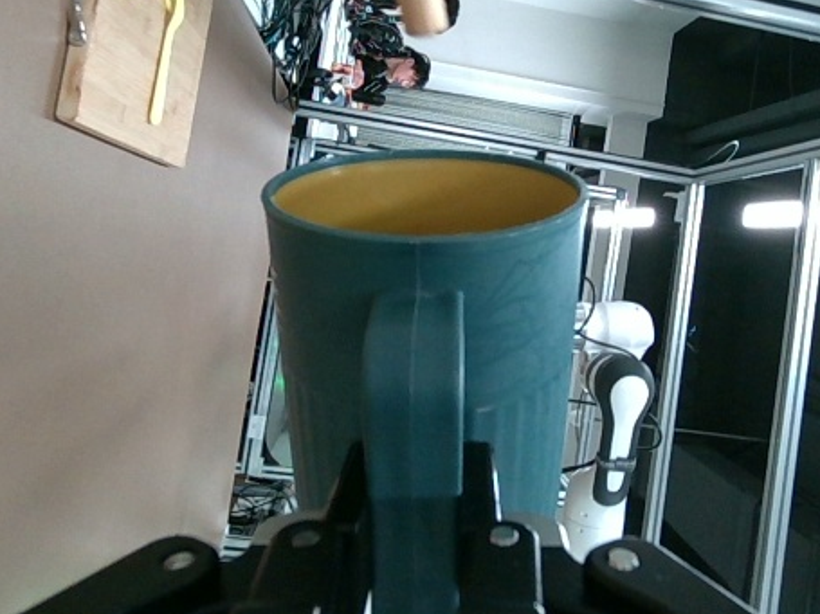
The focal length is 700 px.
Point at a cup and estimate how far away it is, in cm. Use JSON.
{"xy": [428, 267], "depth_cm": 13.5}
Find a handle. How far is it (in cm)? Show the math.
Pixel: (415, 353)
Endpoints: (365, 465), (459, 467)
Size in the image = √((459 - 365)² + (467 - 465)²) = 94 px
Real size ≈ 1.7 cm
Depth = focal length × real size / size in the image = 700 × 1.7 / 94 = 12.7 cm
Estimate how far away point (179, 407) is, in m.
1.13
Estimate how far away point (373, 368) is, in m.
0.12
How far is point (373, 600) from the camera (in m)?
0.13
